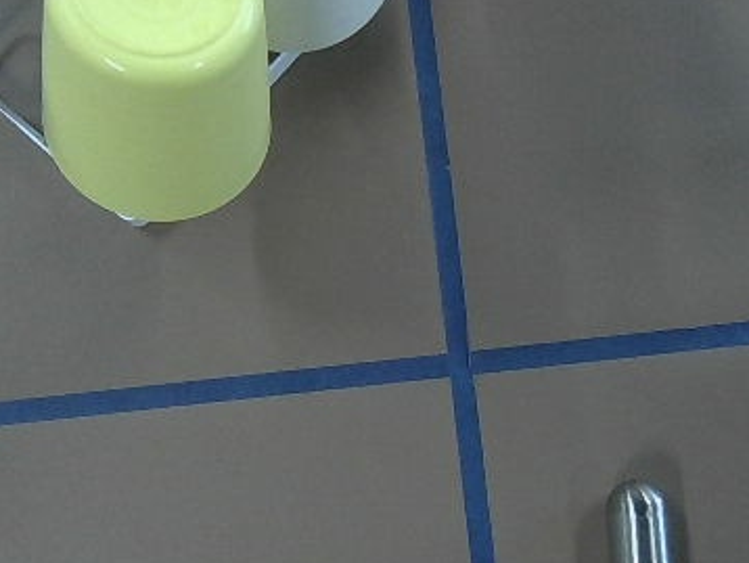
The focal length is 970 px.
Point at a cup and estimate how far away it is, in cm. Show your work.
Position in the image: (155, 82)
Endpoints: (42, 59), (264, 59)
Apparent size = 264 - 42 = 222 px
Actual size ≈ 6.1 cm
Depth = focal length × actual size / apparent size = 970 × 6.1 / 222 = 26.7 cm
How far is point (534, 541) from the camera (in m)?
0.399
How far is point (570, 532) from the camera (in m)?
0.400
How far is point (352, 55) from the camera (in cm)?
41.8
